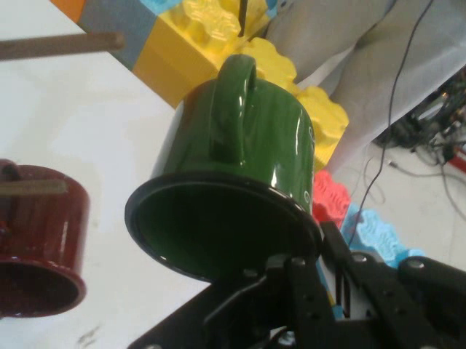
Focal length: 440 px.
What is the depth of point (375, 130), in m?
1.010
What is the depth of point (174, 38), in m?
0.862
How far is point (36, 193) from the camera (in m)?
0.286
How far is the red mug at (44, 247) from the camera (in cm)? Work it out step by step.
Physical span ≈ 11.7 cm
Edge pixels: (44, 167), (44, 315)
Span in pixels = 315 − 167 = 148 px
Depth = focal length × physical span ÷ span in pixels = 440 × 11.7 ÷ 148 = 34.8 cm
